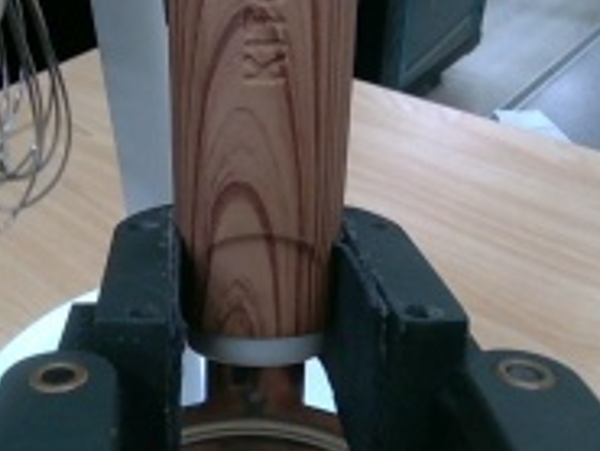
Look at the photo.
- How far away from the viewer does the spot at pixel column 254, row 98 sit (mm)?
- Depth: 89 mm.
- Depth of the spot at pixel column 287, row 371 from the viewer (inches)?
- That's 3.8 in.
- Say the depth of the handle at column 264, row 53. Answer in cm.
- 8.8 cm or so.
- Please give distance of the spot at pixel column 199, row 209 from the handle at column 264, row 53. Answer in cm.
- Roughly 2.2 cm in a straight line.
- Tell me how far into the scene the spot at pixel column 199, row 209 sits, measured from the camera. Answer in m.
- It's roughly 0.093 m from the lens.
